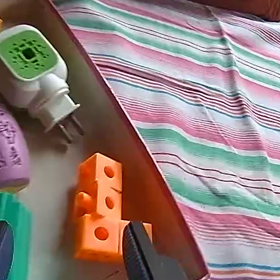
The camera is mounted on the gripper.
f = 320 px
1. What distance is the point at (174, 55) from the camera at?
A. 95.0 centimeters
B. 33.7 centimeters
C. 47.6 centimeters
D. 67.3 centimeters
B.
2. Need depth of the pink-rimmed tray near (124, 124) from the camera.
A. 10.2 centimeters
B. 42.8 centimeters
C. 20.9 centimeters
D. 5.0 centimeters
C.
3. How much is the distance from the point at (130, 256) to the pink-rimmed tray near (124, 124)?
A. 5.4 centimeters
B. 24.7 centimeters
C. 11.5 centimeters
C.
